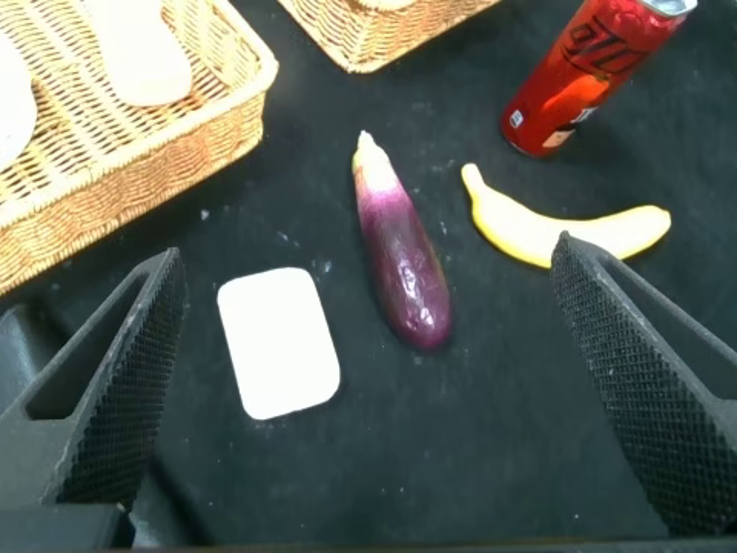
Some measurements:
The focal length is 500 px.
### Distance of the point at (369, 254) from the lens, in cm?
34.1 centimeters

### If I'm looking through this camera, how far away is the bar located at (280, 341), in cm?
29.0 centimeters

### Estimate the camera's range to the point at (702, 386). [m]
0.083 meters

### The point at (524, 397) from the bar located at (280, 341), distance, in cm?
17.4 centimeters

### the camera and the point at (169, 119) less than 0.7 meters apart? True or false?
true

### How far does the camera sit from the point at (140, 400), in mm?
91 millimeters

